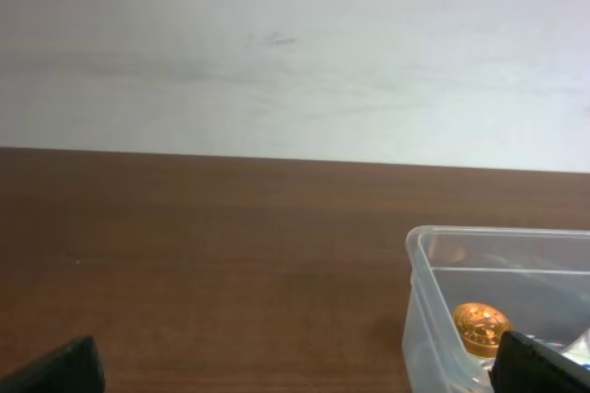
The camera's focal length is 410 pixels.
### The container at (560, 278): still ahead of the fingertips after they advance 0.083 metres in the direction they face?
[1] Yes
[2] No
[1]

### The container at (560, 278), relative to the gripper: left side or right side?
[1] left
[2] right
[2]

